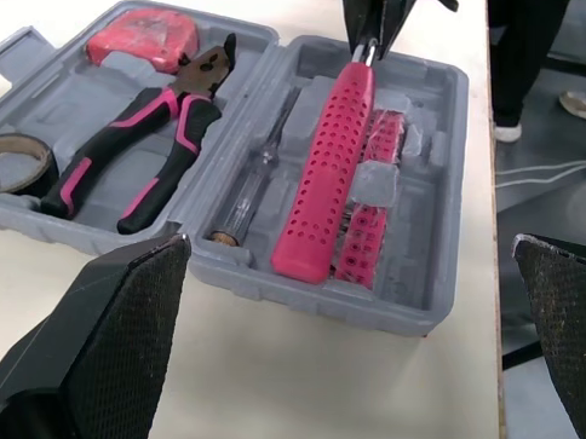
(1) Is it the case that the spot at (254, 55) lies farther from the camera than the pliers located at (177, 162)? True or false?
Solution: True.
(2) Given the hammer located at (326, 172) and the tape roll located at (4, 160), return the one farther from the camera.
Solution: The tape roll.
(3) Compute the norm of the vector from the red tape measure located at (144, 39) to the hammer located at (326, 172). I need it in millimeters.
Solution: 175 mm.
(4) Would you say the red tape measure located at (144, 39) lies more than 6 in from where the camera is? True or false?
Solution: True.
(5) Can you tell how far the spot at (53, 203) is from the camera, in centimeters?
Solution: 21.9 cm.
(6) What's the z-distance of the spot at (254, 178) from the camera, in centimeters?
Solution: 24.3 cm.
